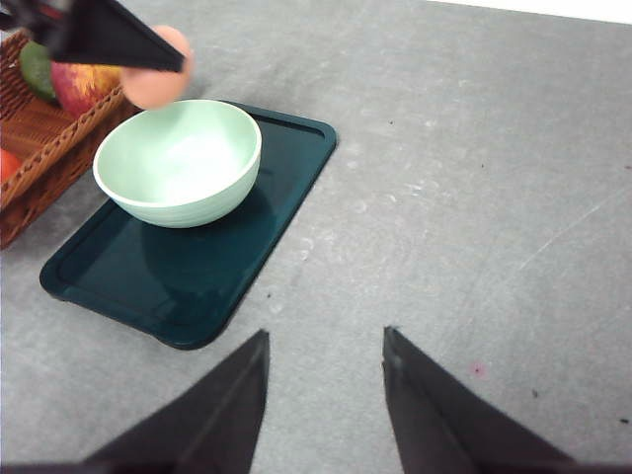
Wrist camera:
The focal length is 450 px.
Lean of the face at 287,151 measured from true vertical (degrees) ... 89°
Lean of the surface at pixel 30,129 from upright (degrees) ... 87°
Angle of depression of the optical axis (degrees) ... 51°
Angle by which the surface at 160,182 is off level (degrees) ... 33°
